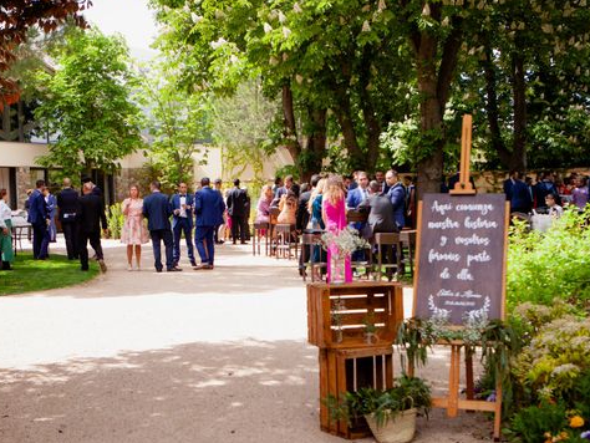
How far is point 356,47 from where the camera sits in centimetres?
2106

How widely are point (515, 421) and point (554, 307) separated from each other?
1087 millimetres

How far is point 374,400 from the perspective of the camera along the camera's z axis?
5578mm

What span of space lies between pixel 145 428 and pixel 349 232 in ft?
7.33

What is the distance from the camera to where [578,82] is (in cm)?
2952

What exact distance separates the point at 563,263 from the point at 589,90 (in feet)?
81.4

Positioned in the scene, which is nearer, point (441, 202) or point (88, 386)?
point (441, 202)

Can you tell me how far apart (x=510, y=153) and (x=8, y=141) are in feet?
69.3

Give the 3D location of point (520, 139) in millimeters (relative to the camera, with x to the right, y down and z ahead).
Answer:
(7095, -2561, 25444)

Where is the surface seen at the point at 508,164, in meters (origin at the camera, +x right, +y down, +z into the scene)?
(7.11, -1.89, 26.96)

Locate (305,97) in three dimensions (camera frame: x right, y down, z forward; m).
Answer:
(0.28, -3.27, 21.14)

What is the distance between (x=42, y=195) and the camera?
20523 mm

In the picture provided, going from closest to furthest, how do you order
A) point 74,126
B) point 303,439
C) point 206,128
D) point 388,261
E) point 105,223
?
point 303,439, point 388,261, point 105,223, point 74,126, point 206,128

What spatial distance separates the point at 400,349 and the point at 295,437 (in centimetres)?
120

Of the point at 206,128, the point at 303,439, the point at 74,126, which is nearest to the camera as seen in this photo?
the point at 303,439

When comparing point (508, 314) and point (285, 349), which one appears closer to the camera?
point (508, 314)

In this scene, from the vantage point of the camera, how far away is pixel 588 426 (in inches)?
202

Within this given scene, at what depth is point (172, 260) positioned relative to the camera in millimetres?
17196

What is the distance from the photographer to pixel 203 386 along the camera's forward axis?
7.08 meters

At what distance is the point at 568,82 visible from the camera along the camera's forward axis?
1173 inches

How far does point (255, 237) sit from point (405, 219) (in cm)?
795

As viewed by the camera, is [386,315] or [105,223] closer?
[386,315]

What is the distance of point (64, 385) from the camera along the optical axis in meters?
7.22
